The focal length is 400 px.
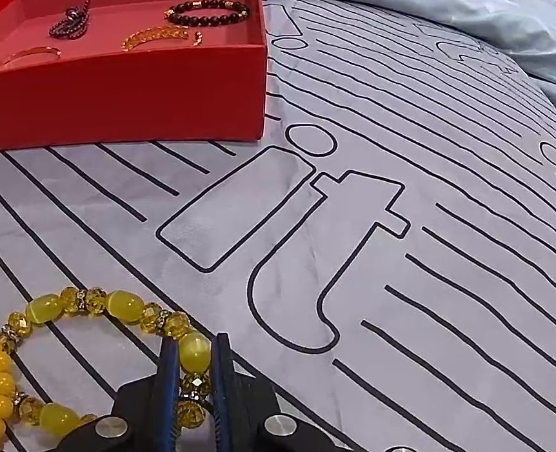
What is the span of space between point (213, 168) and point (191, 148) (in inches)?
0.72

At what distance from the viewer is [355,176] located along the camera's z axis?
18.4cm

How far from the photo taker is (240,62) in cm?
15.7

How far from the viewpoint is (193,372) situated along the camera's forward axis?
11.8cm

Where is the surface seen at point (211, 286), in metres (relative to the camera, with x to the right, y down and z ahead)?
(-0.023, 0.022, 0.140)

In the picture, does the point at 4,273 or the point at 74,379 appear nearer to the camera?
the point at 74,379

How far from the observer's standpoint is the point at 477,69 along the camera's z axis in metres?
0.294

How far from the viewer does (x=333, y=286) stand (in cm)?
14.5

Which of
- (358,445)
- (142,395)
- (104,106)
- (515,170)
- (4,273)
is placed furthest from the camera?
(515,170)

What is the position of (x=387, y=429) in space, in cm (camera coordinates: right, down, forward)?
(3.8, 6.3, 11.3)

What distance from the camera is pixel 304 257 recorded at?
15.2 cm

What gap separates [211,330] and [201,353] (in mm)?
11

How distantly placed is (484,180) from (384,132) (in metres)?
0.060

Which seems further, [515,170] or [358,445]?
[515,170]

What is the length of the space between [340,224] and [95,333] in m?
0.105

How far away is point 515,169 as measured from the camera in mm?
204

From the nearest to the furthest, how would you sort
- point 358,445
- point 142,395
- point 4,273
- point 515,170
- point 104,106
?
point 142,395 → point 358,445 → point 4,273 → point 104,106 → point 515,170

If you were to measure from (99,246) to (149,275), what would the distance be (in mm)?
26

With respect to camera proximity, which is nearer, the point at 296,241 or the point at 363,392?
the point at 363,392

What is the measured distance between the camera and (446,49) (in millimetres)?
311

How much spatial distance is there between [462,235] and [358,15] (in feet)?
0.848

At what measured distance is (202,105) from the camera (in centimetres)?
17.3

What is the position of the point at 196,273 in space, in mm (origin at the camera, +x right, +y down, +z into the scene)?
(-30, 17, 143)
